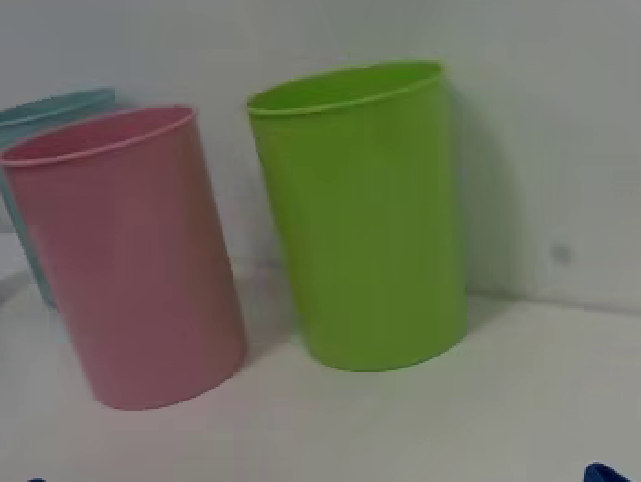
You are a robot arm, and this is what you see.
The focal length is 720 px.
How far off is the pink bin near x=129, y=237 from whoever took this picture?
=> 0.534 m
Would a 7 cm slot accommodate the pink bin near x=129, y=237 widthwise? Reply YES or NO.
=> NO
